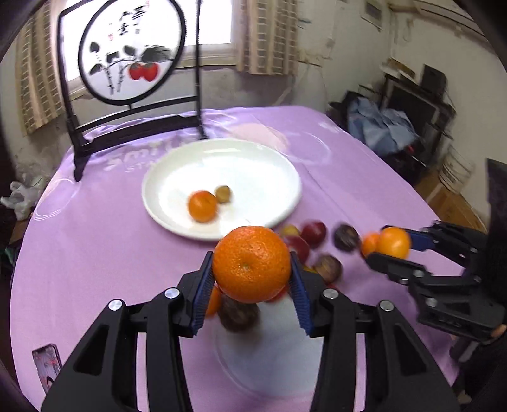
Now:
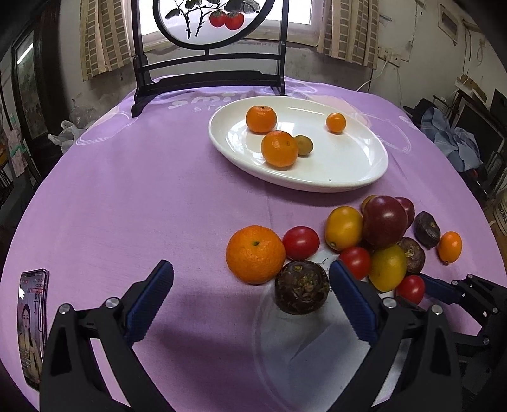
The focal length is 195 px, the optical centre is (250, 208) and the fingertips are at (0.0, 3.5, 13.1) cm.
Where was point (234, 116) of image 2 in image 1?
[162, 177]
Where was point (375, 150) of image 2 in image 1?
[288, 177]
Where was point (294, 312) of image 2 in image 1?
[238, 331]
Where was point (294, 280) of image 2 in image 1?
[230, 311]
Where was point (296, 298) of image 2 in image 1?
[236, 321]
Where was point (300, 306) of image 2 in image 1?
[240, 327]
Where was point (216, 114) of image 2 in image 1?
[147, 181]
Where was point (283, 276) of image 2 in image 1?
[224, 309]
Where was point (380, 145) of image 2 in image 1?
[292, 171]
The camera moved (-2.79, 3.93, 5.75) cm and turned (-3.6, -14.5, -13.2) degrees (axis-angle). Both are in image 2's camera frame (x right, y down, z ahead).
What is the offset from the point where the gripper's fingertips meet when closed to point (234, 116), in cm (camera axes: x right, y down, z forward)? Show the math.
In image 1: (162, 177)
Lens distortion: too large to triangulate
Depth by eye ≈ 28.5 cm
Right of the camera ≈ -2.6 cm
Down from the camera ≈ -14.8 cm
From the fingertips = (right, down, depth) − fingertips = (-2.6, -14.8, 28.5) − (0.0, 3.5, 13.1) = (-2.6, -18.3, 15.4) cm
Between the fingers? no
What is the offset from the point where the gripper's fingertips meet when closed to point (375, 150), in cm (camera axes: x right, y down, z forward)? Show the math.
In image 1: (288, 177)
Lens distortion: too large to triangulate
Depth by eye ≈ 23.8 cm
Right of the camera ≈ 18.6 cm
Down from the camera ≈ -8.8 cm
From the fingertips = (right, down, depth) − fingertips = (18.6, -8.8, 23.8) − (0.0, 3.5, 13.1) = (18.6, -12.3, 10.7) cm
Between the fingers? no
